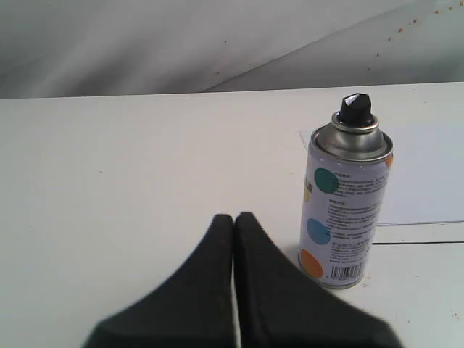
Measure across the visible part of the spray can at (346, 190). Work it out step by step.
Actual size ≈ 5.6 cm
Edge pixels: (305, 180), (381, 199)
Size in the image = √((381 - 305)² + (199 - 180)²) = 78 px
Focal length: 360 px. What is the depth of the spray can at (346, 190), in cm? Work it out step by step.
Distance from the camera = focal length × actual size / size in the image = 360 × 5.6 / 78 = 25.8 cm
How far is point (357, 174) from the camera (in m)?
0.245
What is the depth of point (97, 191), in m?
0.447
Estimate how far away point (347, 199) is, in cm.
25.7
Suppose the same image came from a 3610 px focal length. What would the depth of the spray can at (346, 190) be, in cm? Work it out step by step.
Distance from the camera = focal length × actual size / size in the image = 3610 × 5.6 / 78 = 259.2 cm
